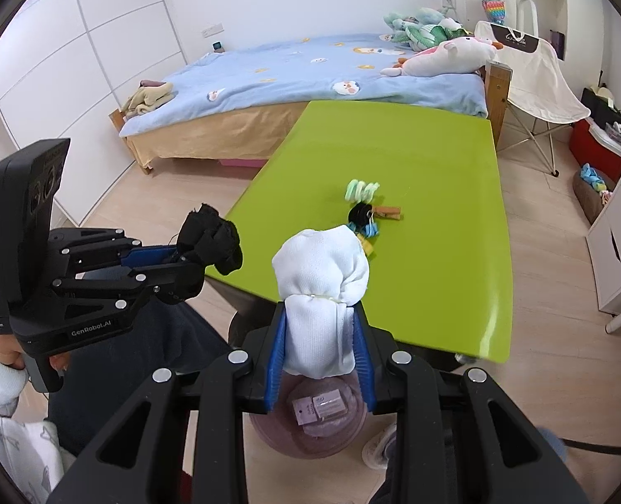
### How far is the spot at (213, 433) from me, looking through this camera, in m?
0.047 metres

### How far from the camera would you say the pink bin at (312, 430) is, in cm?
47.8 centimetres

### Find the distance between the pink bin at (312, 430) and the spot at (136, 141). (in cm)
166.6 centimetres

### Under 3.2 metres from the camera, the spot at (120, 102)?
yep

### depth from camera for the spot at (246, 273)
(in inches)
13.4 inches

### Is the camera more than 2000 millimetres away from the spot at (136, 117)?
nope

